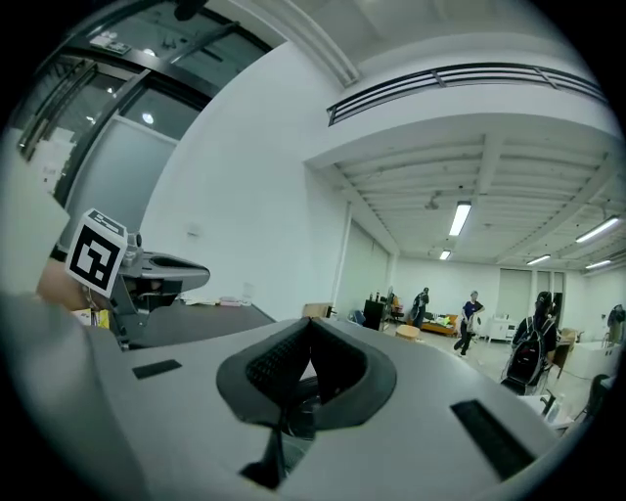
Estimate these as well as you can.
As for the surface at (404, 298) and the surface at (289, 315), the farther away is the surface at (404, 298).
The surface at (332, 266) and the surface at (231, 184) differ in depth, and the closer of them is the surface at (231, 184).
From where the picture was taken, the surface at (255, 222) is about 126 centimeters away.
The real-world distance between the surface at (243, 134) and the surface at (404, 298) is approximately 603 centimeters.
